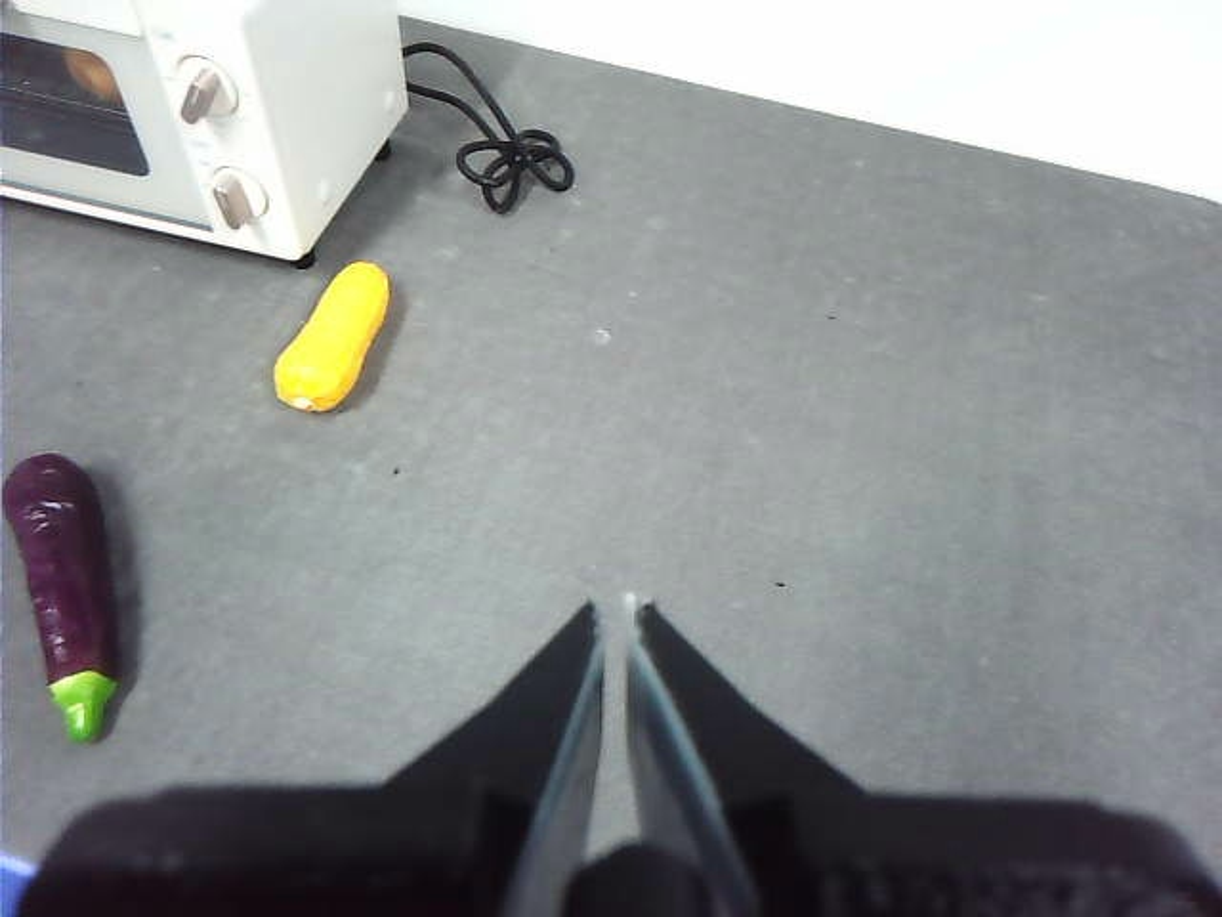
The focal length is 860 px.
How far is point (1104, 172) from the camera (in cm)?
82.0
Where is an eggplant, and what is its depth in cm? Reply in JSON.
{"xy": [52, 507], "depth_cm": 45.6}
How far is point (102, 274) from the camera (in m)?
0.612
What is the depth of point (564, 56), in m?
0.850
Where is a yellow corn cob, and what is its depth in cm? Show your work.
Location: (316, 373)
Opposite edges: (309, 319), (363, 356)
Apparent size = √((363 - 309)² + (356 - 319)²) = 65 px
True size ≈ 4.1 cm
Distance = focal length × true size / apparent size = 860 × 4.1 / 65 = 54.2 cm
